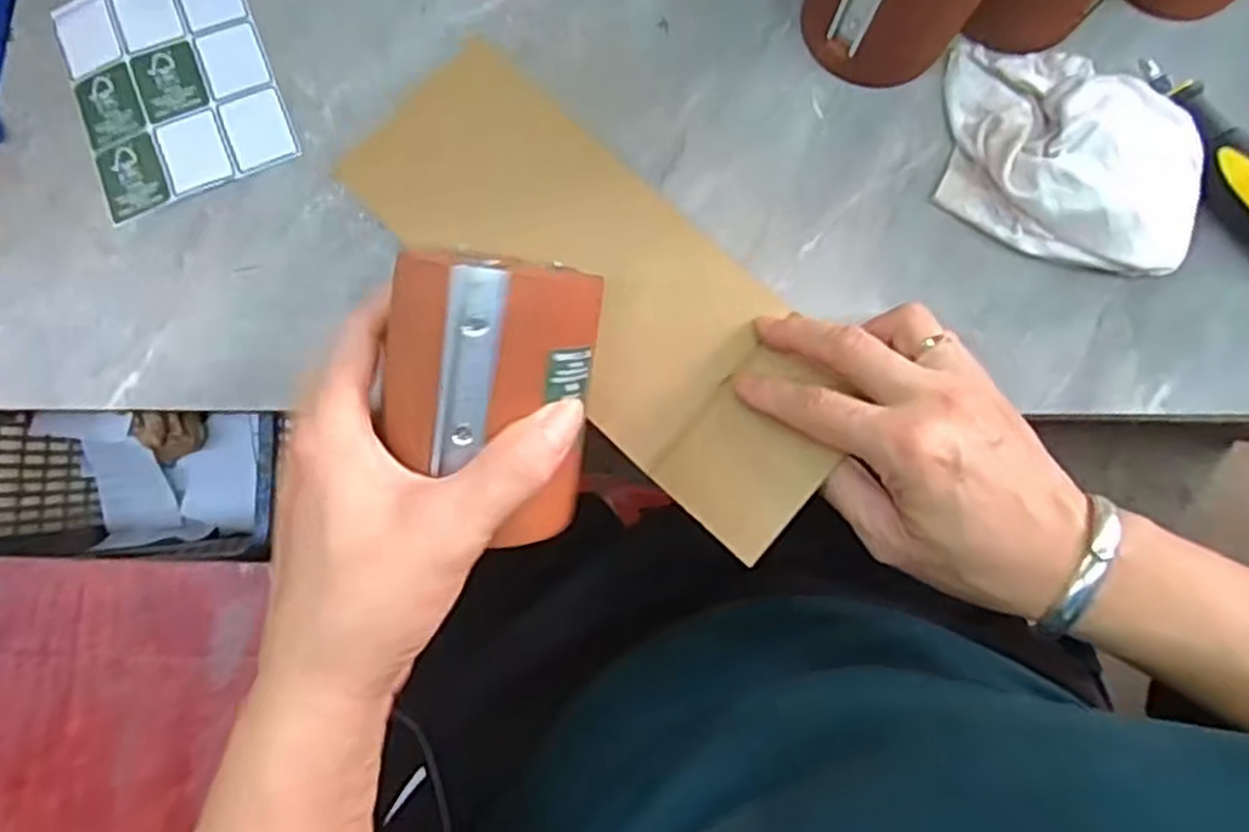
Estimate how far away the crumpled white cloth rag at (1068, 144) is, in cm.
37.8
